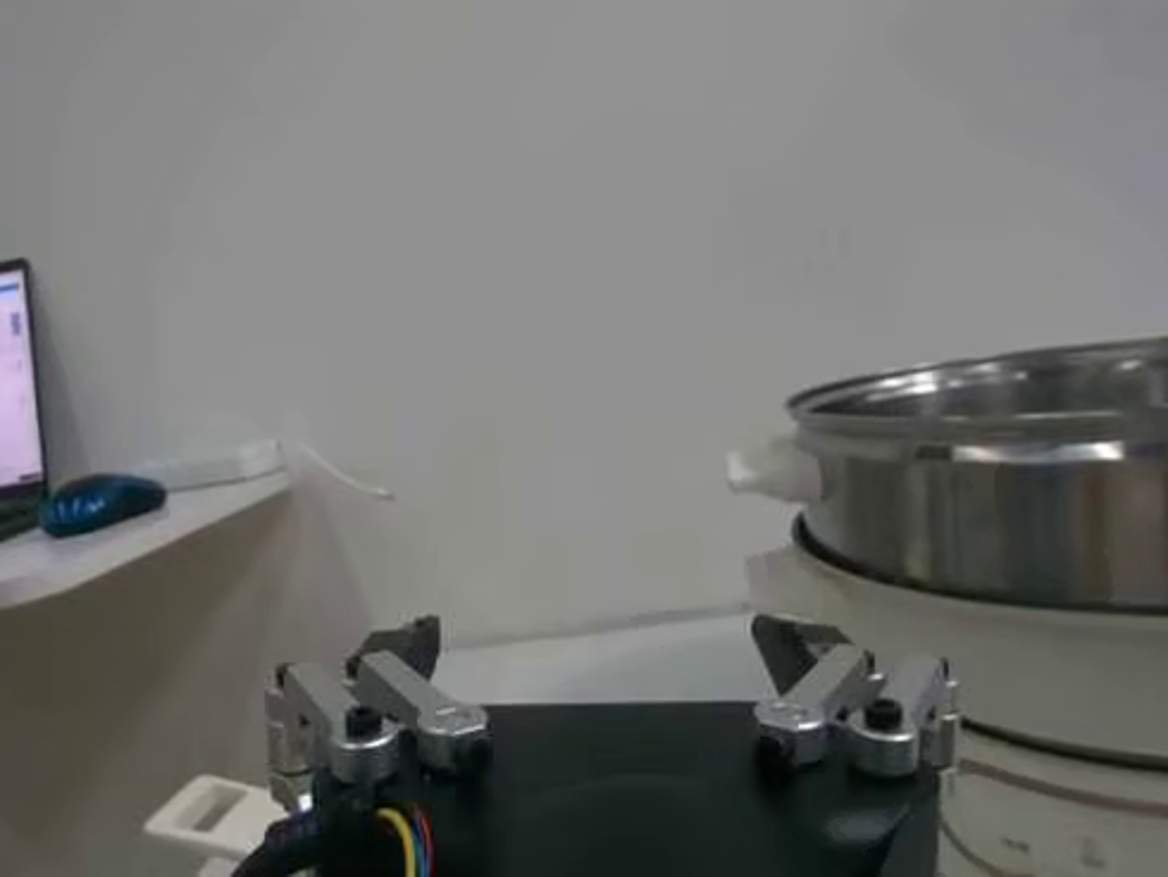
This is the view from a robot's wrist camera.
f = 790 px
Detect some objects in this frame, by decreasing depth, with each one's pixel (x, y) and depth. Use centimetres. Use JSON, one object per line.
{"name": "white power strip", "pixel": [251, 461], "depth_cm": 67.8}
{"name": "blue computer mouse", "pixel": [84, 504], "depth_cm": 54.0}
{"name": "white plastic part", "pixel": [208, 816], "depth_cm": 38.0}
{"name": "white plastic part", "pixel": [778, 468], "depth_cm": 37.7}

